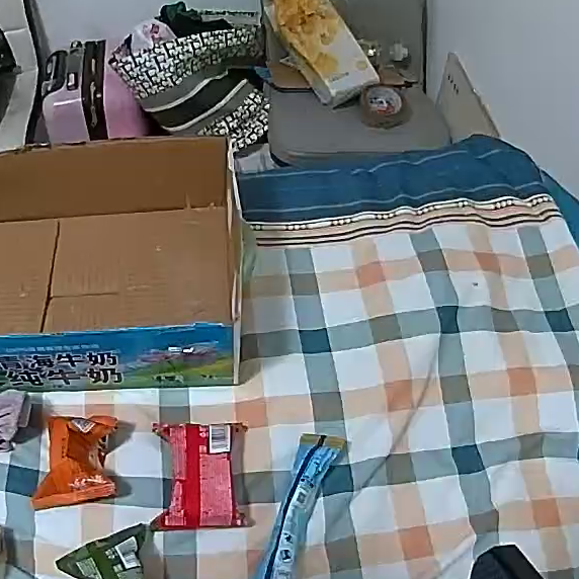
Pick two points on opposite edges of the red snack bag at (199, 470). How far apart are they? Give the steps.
True size: about 9.3 cm
Endpoints: (199, 424), (201, 526)
Size in pixels = sqrt((201 - 199)^2 + (526 - 424)^2) = 102 px
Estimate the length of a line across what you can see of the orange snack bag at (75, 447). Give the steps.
True size: about 7.8 cm
Endpoints: (74, 503), (76, 417)
Size in pixels = sqrt((76 - 74)^2 + (503 - 417)^2) = 86 px
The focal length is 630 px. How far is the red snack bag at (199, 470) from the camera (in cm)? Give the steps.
Distance = focal length * true size / size in pixels = 630 * 9.3 / 102 = 57.4 cm
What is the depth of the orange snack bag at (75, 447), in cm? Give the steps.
Distance = focal length * true size / size in pixels = 630 * 7.8 / 86 = 57.1 cm
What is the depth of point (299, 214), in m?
0.729
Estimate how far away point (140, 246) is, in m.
0.712
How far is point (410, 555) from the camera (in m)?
0.530
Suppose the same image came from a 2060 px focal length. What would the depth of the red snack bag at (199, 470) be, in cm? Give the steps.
Distance = focal length * true size / size in pixels = 2060 * 9.3 / 102 = 187.8 cm
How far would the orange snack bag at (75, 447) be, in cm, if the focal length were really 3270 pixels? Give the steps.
Distance = focal length * true size / size in pixels = 3270 * 7.8 / 86 = 296.6 cm
